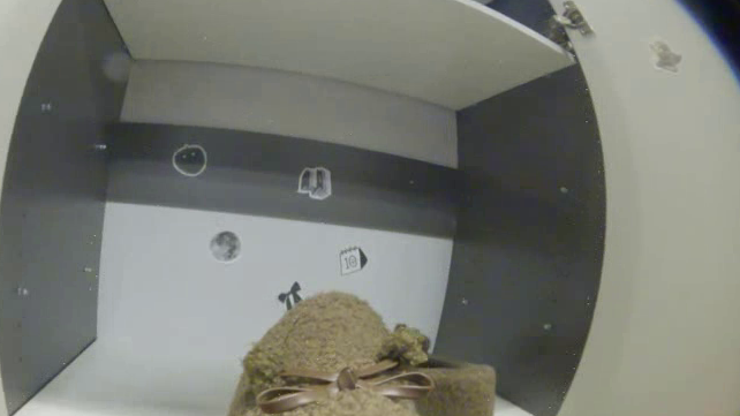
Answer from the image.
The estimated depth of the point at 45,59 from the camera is 17.8 centimetres.
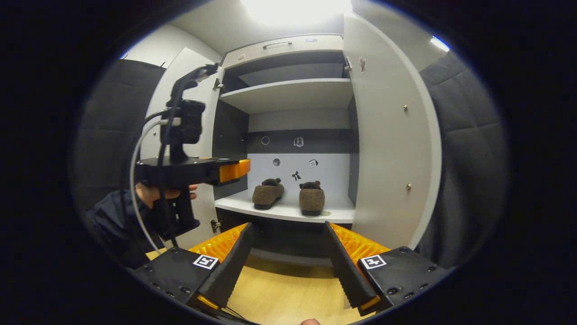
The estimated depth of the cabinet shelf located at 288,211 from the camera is 42.5 centimetres.
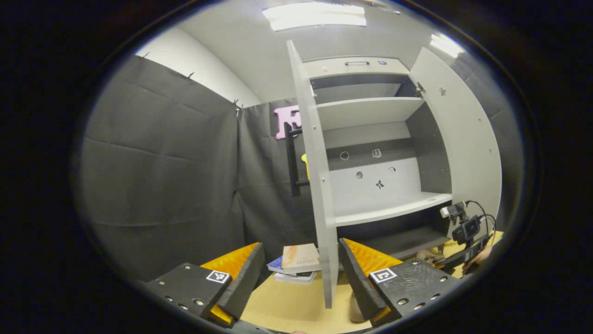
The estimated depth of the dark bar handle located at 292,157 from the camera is 26.5 centimetres.
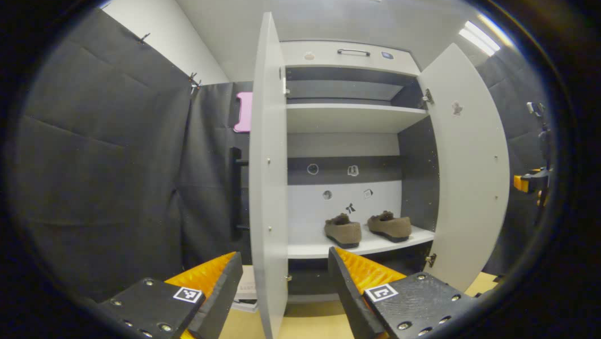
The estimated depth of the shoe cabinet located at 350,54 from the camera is 53.5 centimetres.
